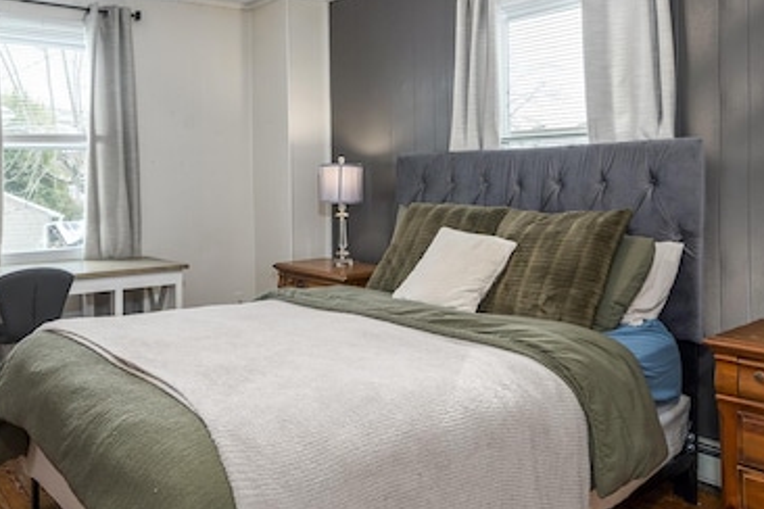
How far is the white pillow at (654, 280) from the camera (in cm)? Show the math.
Edges: (674, 240), (637, 325)
True span ~ 36.6 cm
Span in the image = sqrt((674 - 637)**2 + (325 - 240)**2) = 93 px
Focal length ~ 680 px
Distance = focal length * true span / span in the image = 680 * 36.6 / 93 = 267.6 cm
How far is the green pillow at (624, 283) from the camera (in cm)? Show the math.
Edges: (641, 236), (609, 330)
True span ~ 39.2 cm
Span in the image = sqrt((641 - 609)**2 + (330 - 236)**2) = 99 px
Distance = focal length * true span / span in the image = 680 * 39.2 / 99 = 269.3 cm
